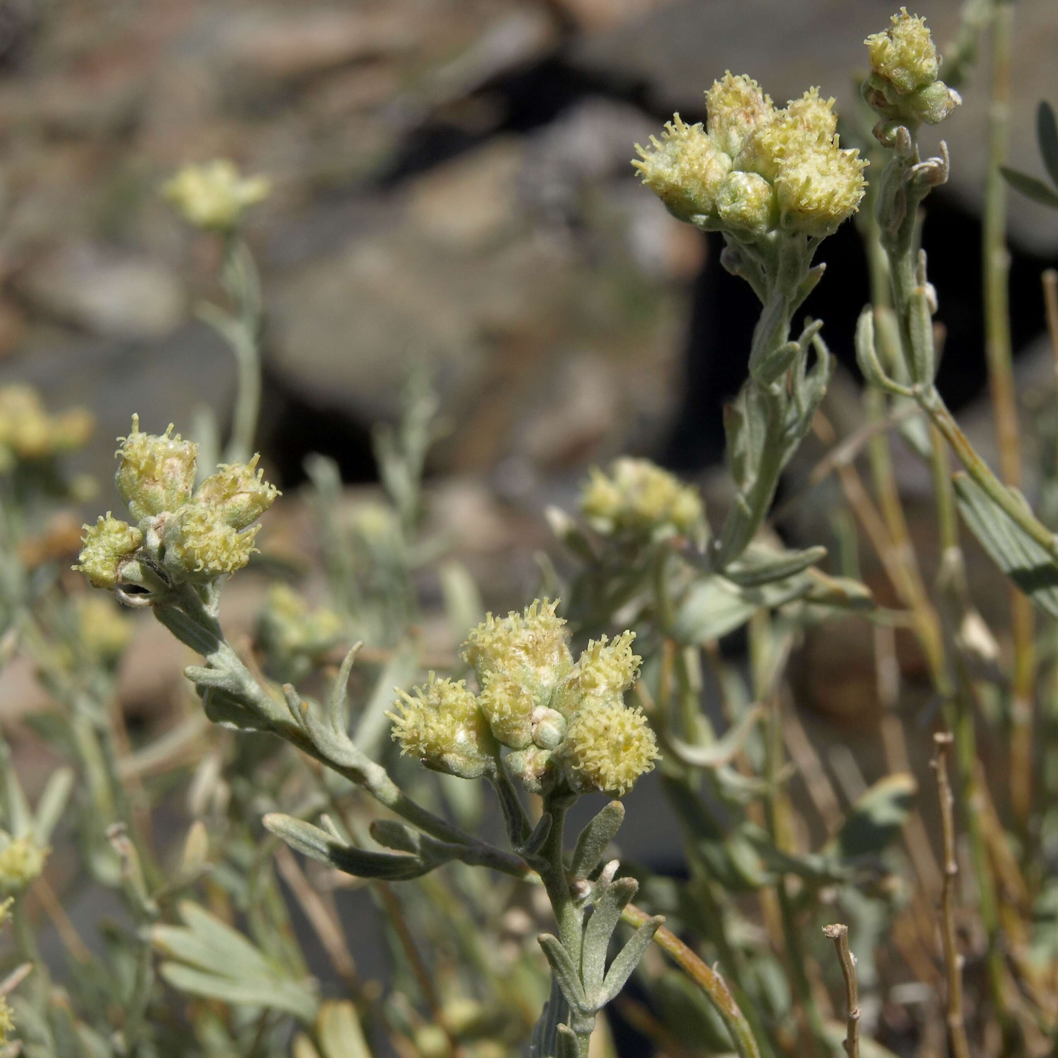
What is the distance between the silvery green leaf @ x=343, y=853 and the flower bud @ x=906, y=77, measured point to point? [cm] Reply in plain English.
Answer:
I get 7.1 centimetres.
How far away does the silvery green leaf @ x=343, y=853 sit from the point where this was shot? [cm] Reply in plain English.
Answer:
The silvery green leaf @ x=343, y=853 sits about 13.0 centimetres away.
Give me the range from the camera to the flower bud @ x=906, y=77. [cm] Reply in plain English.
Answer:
Approximately 13.1 centimetres.
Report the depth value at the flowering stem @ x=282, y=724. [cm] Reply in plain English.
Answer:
Roughly 12.7 centimetres.
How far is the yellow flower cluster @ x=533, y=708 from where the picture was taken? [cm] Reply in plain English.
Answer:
About 12.5 centimetres from the camera.
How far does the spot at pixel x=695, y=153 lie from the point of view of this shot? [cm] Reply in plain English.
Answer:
Estimated at 13.4 centimetres.
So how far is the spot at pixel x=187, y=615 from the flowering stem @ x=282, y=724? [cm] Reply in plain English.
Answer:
It comes to 1.0 centimetres.
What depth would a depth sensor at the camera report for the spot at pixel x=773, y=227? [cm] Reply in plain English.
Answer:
About 13.3 centimetres from the camera.
